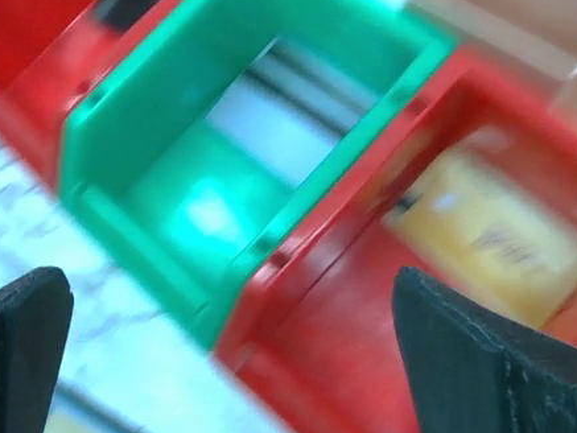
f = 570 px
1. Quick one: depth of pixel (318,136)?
around 32.8 centimeters
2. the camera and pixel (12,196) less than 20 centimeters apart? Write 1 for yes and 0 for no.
0
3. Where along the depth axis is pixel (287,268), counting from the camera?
around 23.7 centimeters
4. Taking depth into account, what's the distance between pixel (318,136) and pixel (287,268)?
around 11.4 centimeters
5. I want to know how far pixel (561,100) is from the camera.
around 25.6 centimeters
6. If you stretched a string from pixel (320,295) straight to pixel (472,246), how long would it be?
around 8.1 centimeters
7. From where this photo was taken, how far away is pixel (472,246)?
around 29.8 centimeters
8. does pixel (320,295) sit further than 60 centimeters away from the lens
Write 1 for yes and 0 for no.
0
